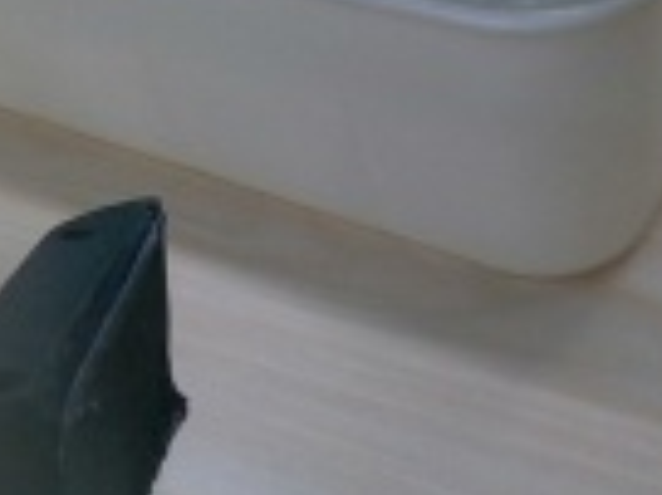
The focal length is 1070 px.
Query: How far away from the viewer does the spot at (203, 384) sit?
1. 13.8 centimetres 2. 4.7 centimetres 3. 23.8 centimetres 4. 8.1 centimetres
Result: 3
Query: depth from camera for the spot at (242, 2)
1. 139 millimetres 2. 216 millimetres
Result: 2
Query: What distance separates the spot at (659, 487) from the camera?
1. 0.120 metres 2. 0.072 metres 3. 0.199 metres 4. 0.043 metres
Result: 3
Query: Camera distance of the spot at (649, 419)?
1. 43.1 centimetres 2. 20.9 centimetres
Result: 2
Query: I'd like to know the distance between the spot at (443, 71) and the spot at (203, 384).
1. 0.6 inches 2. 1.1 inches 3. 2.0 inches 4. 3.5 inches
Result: 4
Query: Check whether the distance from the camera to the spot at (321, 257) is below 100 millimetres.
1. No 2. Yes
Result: 1
